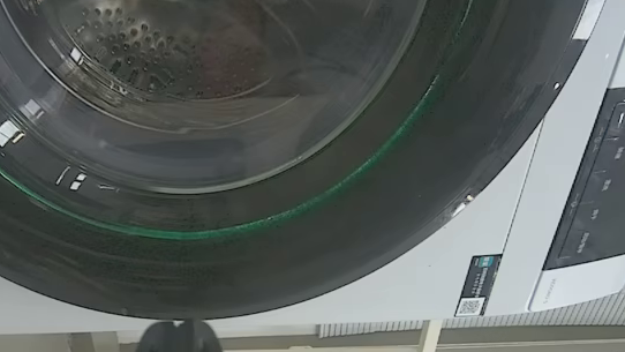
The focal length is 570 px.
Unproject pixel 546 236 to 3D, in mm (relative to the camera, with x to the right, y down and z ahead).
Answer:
(228, 63, 619)

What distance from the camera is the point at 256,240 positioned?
0.455 m

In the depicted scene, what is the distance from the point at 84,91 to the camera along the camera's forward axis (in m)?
0.439

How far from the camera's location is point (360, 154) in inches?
17.62

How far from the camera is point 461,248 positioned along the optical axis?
589 millimetres

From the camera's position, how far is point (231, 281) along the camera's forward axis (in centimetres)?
45.3

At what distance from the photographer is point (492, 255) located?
0.607 m

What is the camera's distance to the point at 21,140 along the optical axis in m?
0.411

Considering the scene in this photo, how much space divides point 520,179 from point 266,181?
251mm

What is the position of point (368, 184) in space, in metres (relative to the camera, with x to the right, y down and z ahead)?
(0.040, 0.007, 0.445)

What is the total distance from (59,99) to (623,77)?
0.487 m

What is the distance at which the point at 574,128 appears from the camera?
57.9cm

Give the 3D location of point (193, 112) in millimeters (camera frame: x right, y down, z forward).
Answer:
(-96, -52, 459)

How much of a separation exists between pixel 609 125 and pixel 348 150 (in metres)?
0.278

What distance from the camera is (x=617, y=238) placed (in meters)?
0.660
